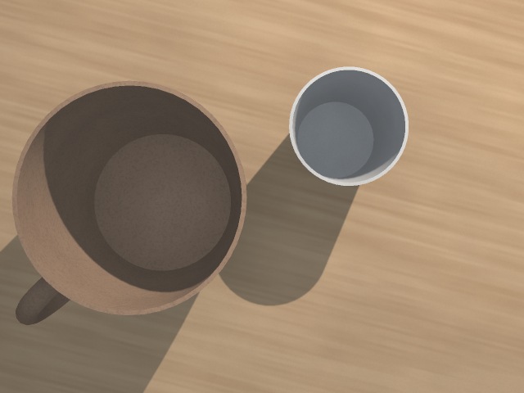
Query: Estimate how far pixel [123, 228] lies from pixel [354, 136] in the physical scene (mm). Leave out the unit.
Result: 135
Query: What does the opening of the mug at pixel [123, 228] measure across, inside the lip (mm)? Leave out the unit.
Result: 92
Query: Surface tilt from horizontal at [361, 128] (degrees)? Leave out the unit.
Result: 0
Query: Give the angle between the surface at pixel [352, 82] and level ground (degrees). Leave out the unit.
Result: 85
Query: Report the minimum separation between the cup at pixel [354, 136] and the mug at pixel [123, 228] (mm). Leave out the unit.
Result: 26
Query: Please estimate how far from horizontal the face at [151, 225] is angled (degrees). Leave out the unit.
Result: 0
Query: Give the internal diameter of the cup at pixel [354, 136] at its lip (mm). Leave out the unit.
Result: 52
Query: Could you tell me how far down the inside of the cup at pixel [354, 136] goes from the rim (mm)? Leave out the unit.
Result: 62
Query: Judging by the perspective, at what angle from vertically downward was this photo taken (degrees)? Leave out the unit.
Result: 2
